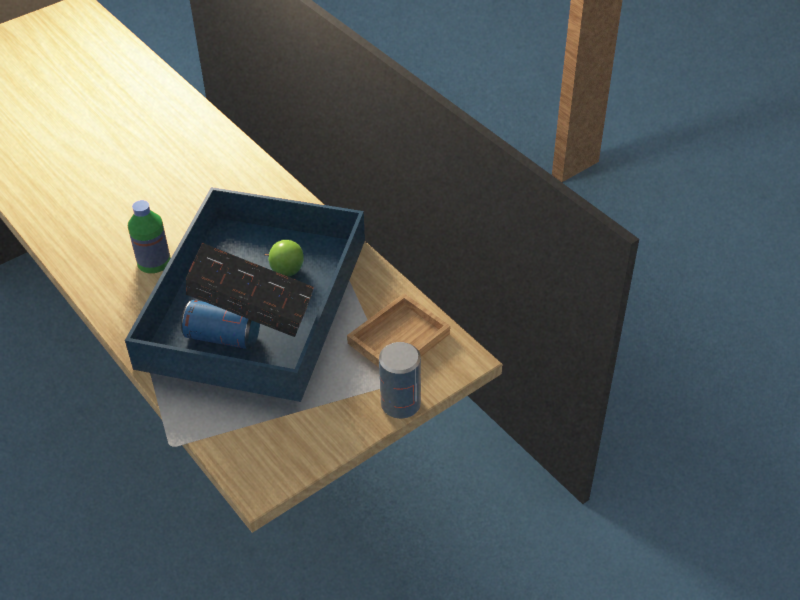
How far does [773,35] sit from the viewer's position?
12.435 ft

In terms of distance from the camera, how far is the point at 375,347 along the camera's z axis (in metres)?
1.932

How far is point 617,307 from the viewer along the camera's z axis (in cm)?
205.0

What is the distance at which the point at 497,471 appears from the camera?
257.4 cm

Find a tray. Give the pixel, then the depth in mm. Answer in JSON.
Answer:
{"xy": [398, 327], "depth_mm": 1963}

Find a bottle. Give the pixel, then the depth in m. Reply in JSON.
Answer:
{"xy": [148, 238], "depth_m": 2.007}

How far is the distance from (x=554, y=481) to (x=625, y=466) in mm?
172

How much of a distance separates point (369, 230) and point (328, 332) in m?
0.818

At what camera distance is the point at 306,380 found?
186.6 centimetres

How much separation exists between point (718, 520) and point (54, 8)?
6.424 feet

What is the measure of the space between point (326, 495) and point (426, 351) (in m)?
0.737

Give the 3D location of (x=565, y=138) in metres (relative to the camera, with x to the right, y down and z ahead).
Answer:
(0.467, -0.456, 3.161)

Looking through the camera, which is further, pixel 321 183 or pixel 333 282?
pixel 321 183

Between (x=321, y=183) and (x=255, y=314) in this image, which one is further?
(x=321, y=183)

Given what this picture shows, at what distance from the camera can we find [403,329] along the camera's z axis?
1960mm

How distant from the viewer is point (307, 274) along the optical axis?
2.057m

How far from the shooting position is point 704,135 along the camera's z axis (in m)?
3.420

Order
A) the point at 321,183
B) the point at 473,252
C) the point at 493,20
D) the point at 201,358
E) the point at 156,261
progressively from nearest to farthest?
the point at 201,358 < the point at 156,261 < the point at 473,252 < the point at 321,183 < the point at 493,20

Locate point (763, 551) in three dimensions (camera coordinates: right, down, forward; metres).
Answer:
(0.785, 0.543, 2.420)
